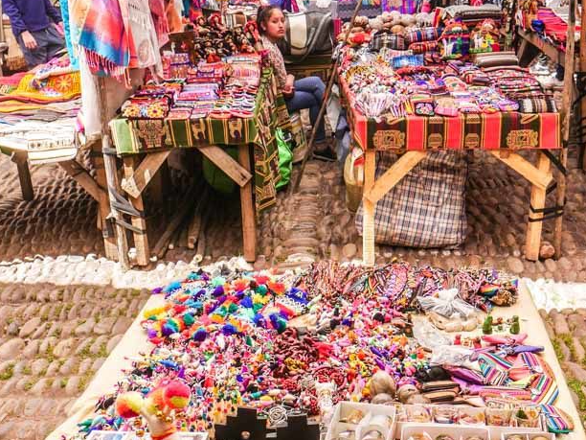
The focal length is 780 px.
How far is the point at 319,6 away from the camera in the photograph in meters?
11.5

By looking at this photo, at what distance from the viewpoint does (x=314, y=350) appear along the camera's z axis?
3.22 meters

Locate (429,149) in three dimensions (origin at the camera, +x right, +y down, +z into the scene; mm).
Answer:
(872, -453, 4913)

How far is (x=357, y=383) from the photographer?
296 cm

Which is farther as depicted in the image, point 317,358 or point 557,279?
point 557,279

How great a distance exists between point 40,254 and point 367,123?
2.61 m

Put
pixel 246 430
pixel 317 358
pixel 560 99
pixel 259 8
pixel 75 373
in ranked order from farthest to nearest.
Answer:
1. pixel 259 8
2. pixel 560 99
3. pixel 75 373
4. pixel 317 358
5. pixel 246 430

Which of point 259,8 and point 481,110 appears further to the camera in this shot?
point 259,8

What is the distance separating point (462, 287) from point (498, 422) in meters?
1.12

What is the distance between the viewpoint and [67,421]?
2943 millimetres

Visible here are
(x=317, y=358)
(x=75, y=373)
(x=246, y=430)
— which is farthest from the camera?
(x=75, y=373)

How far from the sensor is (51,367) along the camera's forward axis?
14.3 ft

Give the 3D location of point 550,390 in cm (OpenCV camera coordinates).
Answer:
(99, 66, 289)

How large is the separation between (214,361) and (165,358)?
8.1 inches

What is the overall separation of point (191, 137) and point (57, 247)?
1481 mm

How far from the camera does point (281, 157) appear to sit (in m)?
6.69

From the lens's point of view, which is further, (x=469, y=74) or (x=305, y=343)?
(x=469, y=74)

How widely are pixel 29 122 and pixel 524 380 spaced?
4.04 metres

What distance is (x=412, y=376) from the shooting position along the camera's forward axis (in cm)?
307

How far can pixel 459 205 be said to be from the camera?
5473 millimetres

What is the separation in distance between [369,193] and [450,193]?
0.75 metres

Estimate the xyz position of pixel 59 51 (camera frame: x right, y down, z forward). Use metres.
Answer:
(-2.75, -1.99, 9.55)

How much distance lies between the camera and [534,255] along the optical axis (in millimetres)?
5249
